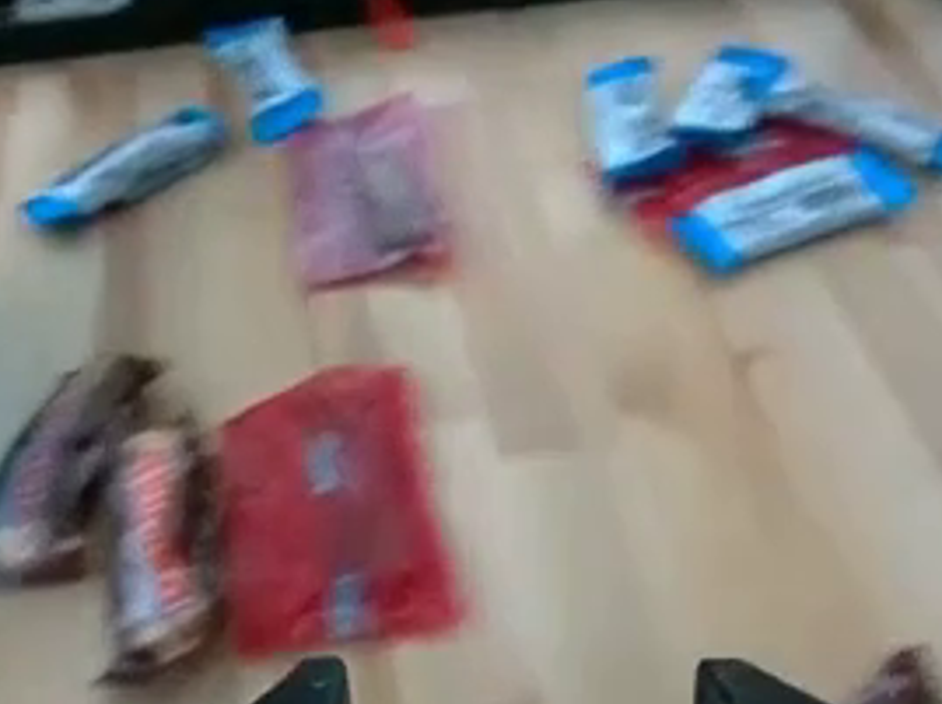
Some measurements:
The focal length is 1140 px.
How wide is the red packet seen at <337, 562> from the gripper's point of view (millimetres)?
61 mm

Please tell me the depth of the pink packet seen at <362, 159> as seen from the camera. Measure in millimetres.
469 mm

